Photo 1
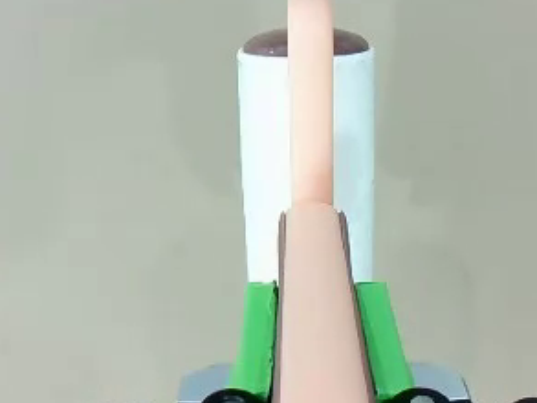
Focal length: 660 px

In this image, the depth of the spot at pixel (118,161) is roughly 38.9 centimeters.
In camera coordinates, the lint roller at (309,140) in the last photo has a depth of 16.4 centimeters.
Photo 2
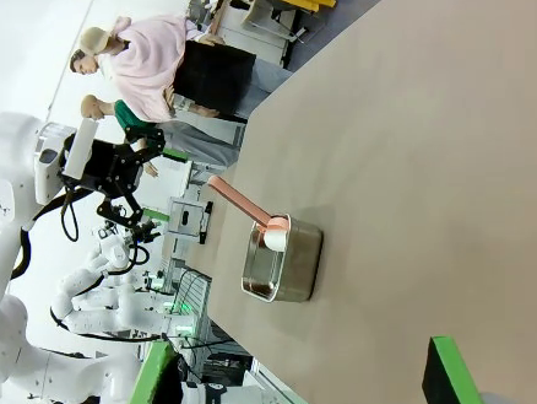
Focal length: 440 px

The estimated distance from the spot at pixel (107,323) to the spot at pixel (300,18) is 324.8 centimeters.
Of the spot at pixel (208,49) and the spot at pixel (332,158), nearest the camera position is the spot at pixel (332,158).
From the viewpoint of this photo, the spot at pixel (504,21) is 36.2 centimeters away.
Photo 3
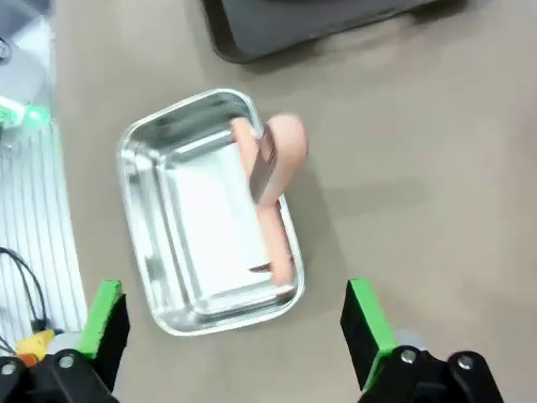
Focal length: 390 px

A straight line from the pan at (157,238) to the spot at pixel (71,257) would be 31.9 centimeters long.
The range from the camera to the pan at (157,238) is 33.9 centimeters.
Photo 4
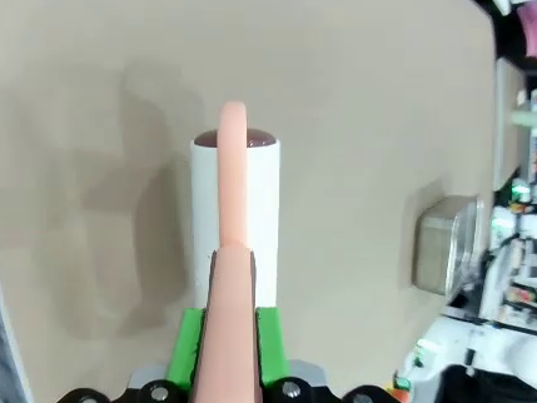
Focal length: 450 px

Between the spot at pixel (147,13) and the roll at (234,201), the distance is 12.0 centimeters.
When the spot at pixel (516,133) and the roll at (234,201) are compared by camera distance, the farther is the spot at pixel (516,133).
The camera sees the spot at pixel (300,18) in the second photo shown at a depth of 401.9 centimeters.
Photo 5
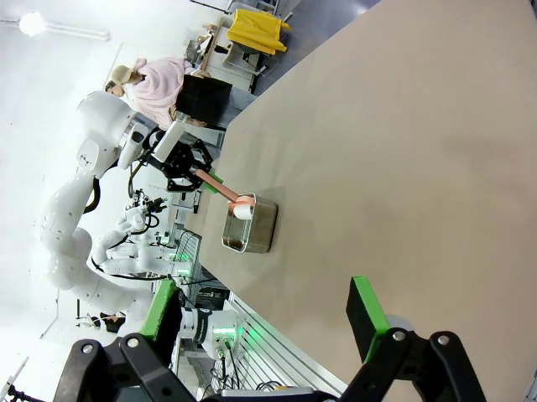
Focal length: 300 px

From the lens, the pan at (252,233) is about 58.8 centimeters away.
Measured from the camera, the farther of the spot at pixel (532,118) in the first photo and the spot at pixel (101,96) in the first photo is the spot at pixel (101,96) in the first photo.
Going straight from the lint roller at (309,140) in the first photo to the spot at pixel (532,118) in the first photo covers 21.6 centimeters.
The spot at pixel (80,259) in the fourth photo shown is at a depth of 20.8 centimeters.
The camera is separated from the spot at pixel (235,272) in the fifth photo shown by 77.2 centimeters.
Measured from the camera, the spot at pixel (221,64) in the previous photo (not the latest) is 26.8 centimeters away.
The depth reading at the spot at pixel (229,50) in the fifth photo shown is 346.5 centimeters.
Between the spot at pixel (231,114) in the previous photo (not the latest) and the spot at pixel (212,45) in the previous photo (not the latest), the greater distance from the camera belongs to the spot at pixel (212,45) in the previous photo (not the latest).
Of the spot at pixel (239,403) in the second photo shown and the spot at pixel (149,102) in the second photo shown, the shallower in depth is the spot at pixel (239,403) in the second photo shown.
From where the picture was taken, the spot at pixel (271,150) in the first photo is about 18.7 centimeters away.
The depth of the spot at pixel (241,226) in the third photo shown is 34.4 centimeters.
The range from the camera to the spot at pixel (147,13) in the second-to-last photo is 22.0 centimeters.
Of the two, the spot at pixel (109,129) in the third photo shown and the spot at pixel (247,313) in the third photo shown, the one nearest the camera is the spot at pixel (247,313) in the third photo shown.
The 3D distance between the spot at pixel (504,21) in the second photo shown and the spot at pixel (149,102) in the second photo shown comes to 206.1 centimeters.
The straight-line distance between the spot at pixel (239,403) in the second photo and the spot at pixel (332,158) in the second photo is 66.9 centimeters.
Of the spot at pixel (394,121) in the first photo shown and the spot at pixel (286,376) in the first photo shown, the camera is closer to the spot at pixel (286,376) in the first photo shown.
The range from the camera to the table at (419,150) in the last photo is 32.0 centimeters.
